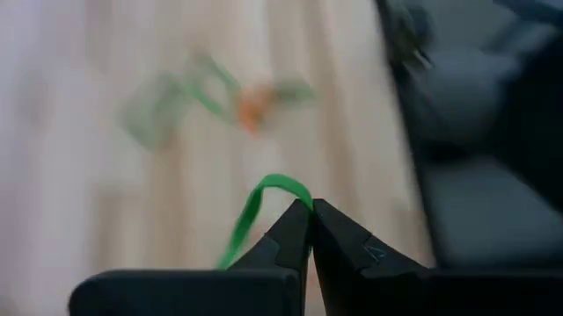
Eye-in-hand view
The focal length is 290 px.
> Which one's nearer, the surface at (369, 139) or the surface at (138, 195)?
A) the surface at (369, 139)
B) the surface at (138, 195)
B)
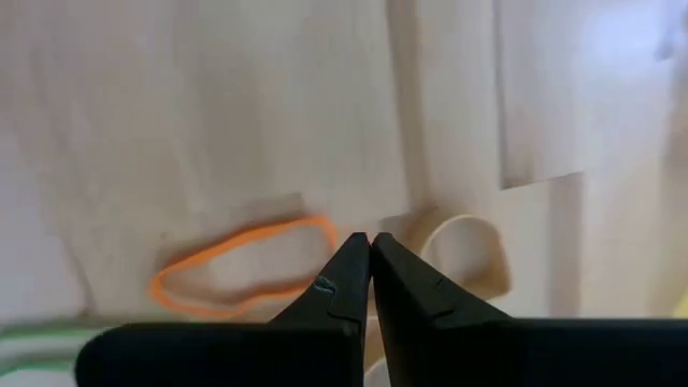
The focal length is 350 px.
> Which one's nearer, the surface at (69, 95) or the surface at (452, 148)?
A) the surface at (69, 95)
B) the surface at (452, 148)
A)
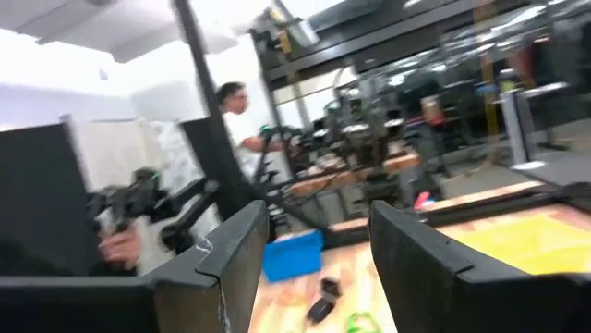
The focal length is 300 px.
> Which one's nearer, the surface at (548, 228) or the surface at (558, 198)?
A) the surface at (558, 198)
B) the surface at (548, 228)
B)
